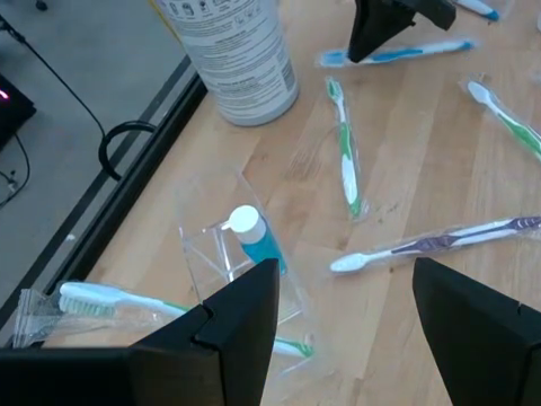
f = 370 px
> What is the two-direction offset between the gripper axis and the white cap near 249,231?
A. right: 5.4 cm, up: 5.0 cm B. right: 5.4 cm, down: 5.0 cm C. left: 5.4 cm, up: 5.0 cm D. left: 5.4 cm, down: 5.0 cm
D
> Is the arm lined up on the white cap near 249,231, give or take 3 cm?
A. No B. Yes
A
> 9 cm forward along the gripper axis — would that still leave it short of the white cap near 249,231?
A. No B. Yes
B
